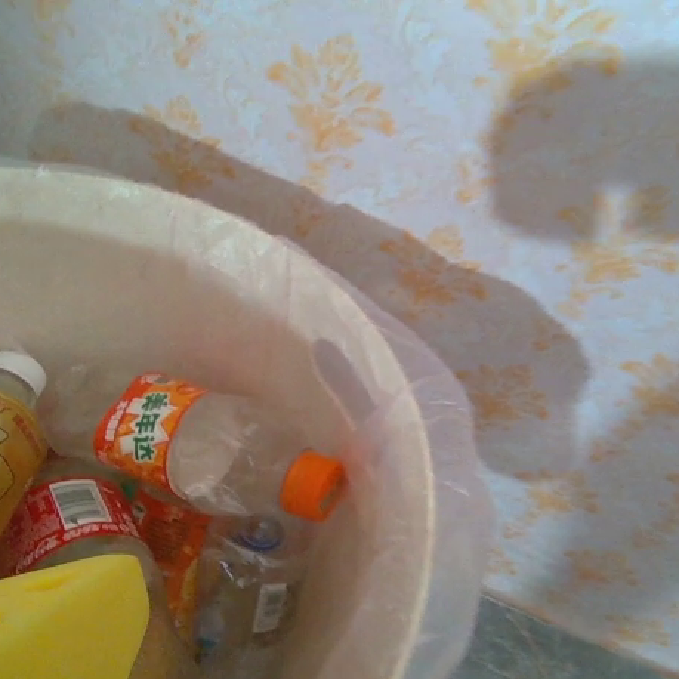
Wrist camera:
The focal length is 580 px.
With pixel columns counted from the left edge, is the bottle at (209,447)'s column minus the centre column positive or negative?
negative
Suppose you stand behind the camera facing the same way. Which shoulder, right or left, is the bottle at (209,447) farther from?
right
